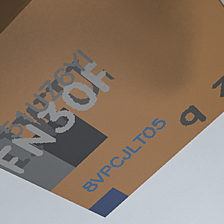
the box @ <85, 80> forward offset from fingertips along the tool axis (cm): 4.6
